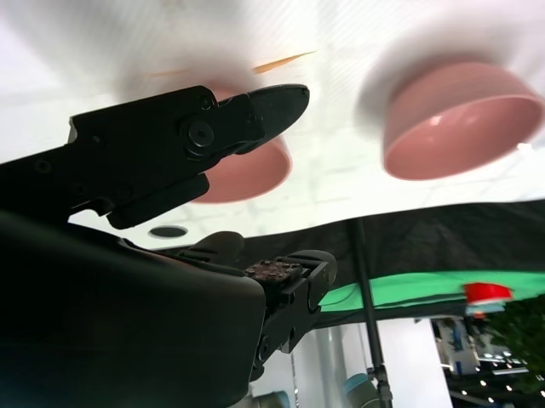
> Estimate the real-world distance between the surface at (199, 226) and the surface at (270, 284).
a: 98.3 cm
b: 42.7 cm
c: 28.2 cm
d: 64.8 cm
b: 42.7 cm
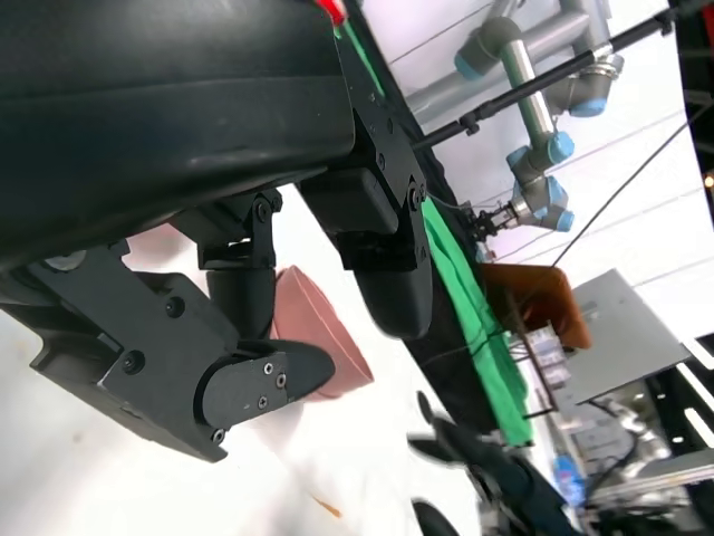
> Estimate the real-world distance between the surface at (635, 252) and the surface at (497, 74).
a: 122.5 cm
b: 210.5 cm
a: 122.5 cm
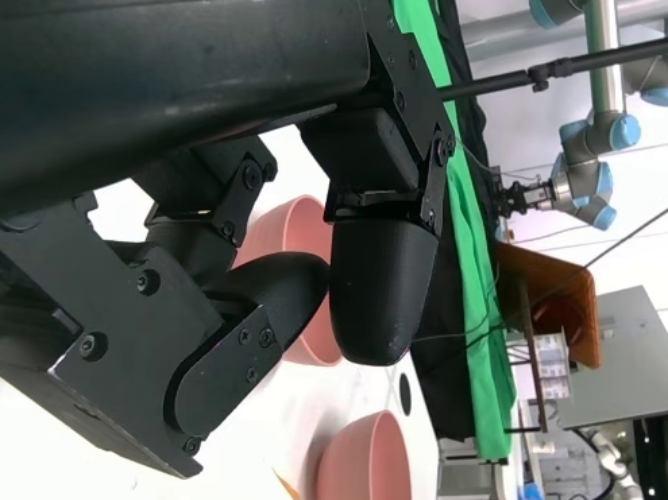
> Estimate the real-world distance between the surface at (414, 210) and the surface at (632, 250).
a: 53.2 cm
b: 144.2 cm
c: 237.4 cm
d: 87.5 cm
c: 237.4 cm
